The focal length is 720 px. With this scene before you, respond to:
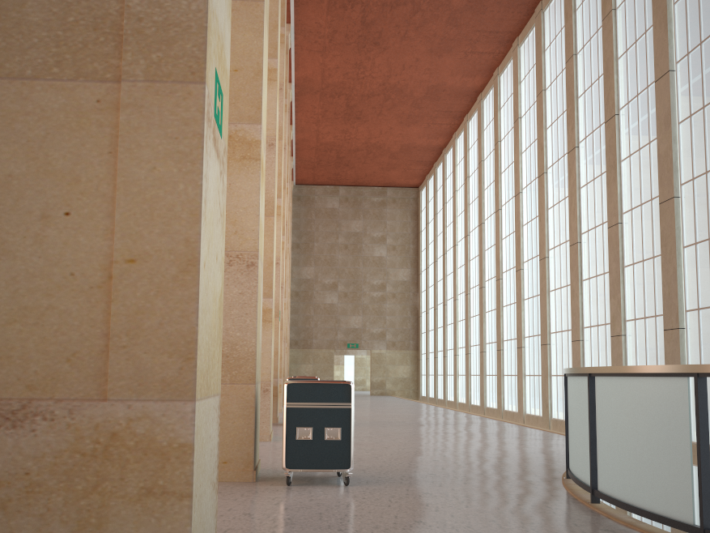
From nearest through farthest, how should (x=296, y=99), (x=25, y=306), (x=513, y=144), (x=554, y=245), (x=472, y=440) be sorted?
(x=25, y=306), (x=472, y=440), (x=554, y=245), (x=513, y=144), (x=296, y=99)

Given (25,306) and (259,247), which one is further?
(259,247)

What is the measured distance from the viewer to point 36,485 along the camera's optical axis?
14.0ft

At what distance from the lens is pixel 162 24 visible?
4778 millimetres

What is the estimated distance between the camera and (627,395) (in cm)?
825

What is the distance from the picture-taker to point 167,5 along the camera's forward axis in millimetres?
4801

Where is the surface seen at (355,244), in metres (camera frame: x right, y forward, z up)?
(-0.01, 59.66, 1.83)

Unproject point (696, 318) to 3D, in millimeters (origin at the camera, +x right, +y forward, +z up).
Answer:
(8662, 18359, -1334)

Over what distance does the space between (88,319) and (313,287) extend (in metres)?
54.4

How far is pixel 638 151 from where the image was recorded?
71.6ft

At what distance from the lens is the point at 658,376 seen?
24.9ft

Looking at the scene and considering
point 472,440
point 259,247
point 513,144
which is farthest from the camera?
point 513,144

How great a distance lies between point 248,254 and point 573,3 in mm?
21032

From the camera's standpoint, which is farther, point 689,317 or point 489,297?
point 489,297

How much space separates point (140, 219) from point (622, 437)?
6.30 m

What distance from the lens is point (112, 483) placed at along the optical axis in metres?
4.32

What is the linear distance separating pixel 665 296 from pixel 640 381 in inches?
503

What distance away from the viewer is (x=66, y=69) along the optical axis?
4712mm

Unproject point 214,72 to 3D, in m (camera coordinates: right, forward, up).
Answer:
(-1.01, 5.23, 1.40)

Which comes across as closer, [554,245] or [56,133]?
[56,133]

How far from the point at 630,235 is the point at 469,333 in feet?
66.5

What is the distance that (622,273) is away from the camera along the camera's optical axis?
22444 millimetres

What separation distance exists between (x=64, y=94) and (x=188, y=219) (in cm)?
117
